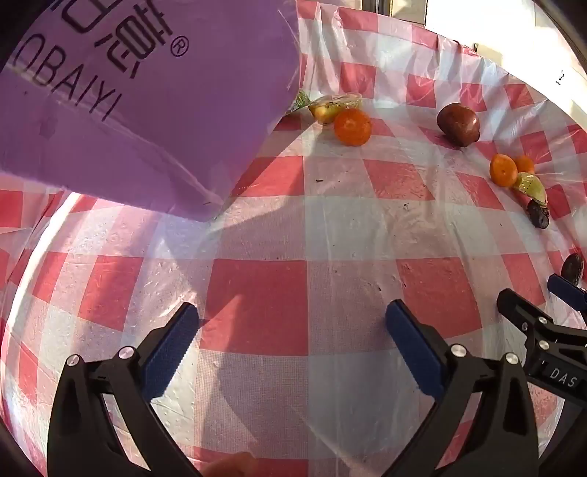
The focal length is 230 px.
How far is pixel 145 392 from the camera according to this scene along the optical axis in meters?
0.049

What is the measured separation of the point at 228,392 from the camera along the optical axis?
0.292 feet

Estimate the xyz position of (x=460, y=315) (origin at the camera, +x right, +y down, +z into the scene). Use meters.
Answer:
(0.104, 0.046, 0.107)

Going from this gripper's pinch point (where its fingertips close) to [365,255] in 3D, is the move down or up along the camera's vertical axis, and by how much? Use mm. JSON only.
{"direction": "up", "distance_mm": 26}

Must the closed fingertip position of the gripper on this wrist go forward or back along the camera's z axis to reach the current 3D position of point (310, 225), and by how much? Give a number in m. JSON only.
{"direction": "forward", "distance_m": 0.019}

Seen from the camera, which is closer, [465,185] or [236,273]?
[236,273]

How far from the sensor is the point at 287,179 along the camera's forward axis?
0.179 meters

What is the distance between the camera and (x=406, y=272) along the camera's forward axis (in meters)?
0.127

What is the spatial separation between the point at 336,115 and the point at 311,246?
150 mm

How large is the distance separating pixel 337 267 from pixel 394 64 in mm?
325

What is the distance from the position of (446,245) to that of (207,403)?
18.1 cm

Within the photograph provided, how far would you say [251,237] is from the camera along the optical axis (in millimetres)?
144

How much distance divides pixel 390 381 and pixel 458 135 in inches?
11.44

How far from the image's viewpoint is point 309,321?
0.367 ft

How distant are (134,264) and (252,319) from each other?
96mm

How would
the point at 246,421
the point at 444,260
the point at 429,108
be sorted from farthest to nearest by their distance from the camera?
the point at 429,108 > the point at 444,260 > the point at 246,421

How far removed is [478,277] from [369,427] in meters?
0.125

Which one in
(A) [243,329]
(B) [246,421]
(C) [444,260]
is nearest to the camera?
(B) [246,421]

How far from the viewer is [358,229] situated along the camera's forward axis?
5.79 inches

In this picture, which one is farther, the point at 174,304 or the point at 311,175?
the point at 311,175

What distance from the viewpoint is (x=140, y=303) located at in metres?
0.115

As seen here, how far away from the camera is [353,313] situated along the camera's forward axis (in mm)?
114

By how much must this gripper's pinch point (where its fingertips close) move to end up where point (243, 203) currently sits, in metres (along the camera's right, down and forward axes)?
(-0.036, -0.063, 0.033)

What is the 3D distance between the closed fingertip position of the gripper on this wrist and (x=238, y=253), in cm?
4.3

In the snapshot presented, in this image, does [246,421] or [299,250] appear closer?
[246,421]

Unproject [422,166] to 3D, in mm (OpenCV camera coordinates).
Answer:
(134, -78, 197)

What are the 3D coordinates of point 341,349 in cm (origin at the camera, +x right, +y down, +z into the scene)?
(2.5, 5.4, 10.2)
